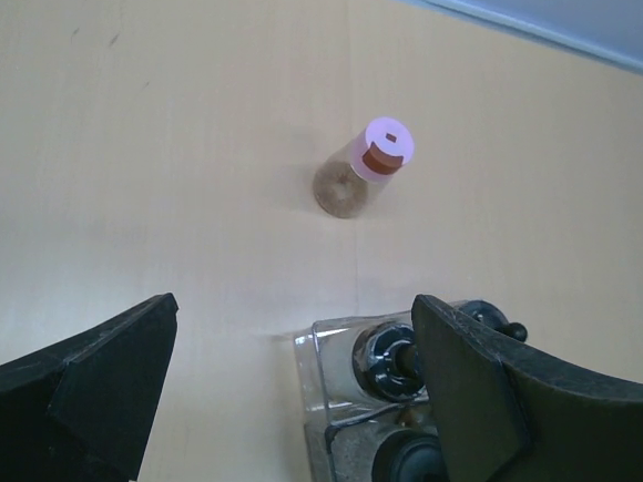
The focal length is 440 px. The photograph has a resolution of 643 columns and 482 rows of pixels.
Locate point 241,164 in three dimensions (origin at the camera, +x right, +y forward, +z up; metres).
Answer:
(-0.079, 0.429, 0.075)

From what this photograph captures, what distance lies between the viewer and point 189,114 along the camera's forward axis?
0.427 metres

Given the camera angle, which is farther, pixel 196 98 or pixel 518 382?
pixel 196 98

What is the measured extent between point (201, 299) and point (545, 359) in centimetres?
33.0

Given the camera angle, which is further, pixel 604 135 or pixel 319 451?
pixel 604 135

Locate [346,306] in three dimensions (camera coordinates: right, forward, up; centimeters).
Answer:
(2.4, 42.6, -6.4)

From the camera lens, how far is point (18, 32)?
393mm

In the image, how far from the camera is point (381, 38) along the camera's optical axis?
1.810ft

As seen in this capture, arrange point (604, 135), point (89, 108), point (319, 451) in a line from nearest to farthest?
point (319, 451) → point (89, 108) → point (604, 135)

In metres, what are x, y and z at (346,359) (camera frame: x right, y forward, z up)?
(0.018, 0.318, -0.088)

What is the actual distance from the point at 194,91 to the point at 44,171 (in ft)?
0.522

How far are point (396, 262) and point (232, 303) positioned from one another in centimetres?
17.7

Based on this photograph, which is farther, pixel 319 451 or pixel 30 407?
pixel 319 451

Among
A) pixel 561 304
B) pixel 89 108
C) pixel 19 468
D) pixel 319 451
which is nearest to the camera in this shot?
pixel 19 468

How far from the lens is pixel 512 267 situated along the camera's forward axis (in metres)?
0.512

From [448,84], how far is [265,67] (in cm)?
24.2

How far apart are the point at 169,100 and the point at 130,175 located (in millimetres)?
89

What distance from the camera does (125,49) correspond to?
426mm

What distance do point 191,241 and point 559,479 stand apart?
363 mm

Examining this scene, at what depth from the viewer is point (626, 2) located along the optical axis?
65.6 cm

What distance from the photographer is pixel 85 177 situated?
376mm

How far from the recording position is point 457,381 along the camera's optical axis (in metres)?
0.108

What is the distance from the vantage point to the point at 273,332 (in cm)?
39.4
